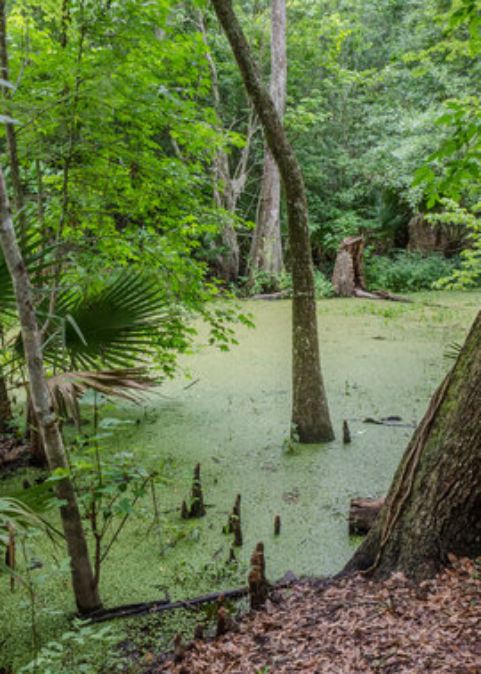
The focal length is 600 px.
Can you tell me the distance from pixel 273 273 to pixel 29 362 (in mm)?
7936

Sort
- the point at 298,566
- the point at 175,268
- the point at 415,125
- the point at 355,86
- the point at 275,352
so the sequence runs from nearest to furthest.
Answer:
the point at 298,566, the point at 175,268, the point at 275,352, the point at 415,125, the point at 355,86

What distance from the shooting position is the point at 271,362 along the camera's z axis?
5.30 metres

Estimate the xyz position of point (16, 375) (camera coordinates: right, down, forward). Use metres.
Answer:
(-1.71, 0.28, 4.78)

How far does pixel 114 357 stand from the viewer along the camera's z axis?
3054mm

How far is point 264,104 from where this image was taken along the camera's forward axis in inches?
124

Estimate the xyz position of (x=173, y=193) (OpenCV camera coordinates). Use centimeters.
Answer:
(-38, -83, 342)

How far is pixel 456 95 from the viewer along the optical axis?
9.24m

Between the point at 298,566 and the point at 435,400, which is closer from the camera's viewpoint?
the point at 435,400

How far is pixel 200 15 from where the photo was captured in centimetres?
858

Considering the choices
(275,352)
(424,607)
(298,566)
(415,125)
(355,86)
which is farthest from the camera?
(355,86)

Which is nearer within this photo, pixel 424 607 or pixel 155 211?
pixel 424 607

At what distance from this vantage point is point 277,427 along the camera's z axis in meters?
3.91

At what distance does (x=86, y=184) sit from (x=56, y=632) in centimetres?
205

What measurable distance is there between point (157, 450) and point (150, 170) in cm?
164

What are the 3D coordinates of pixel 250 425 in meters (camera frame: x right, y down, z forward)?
(0.07, 0.56, 3.96)

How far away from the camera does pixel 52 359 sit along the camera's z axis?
9.20 ft

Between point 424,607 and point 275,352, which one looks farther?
point 275,352

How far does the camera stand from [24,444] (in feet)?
12.1

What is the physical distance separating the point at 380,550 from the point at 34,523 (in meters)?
1.22

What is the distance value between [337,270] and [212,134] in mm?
6289

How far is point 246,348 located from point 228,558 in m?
3.28

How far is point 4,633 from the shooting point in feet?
7.24
